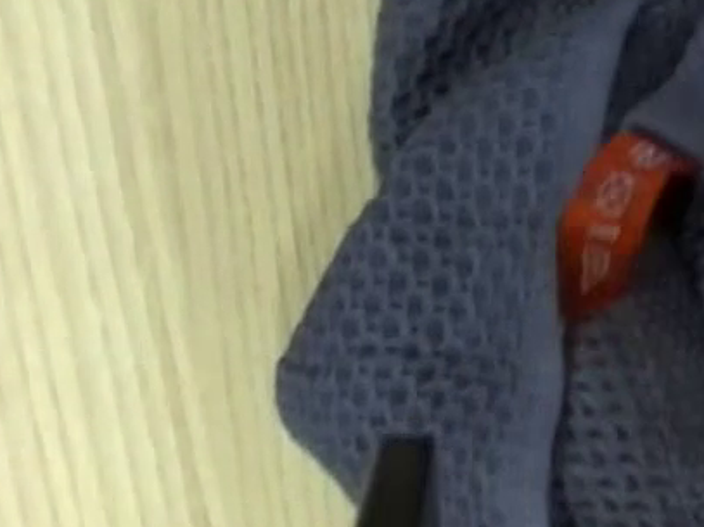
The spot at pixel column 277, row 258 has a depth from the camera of two hundred sixty-six millimetres.
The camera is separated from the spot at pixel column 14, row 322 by two hundred seventy-nine millimetres.
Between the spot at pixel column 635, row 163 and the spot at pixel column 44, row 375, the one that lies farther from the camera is the spot at pixel column 44, row 375.
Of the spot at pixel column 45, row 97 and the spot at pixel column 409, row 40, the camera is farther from the spot at pixel column 45, row 97.
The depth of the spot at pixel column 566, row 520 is two hundred twenty-six millimetres.
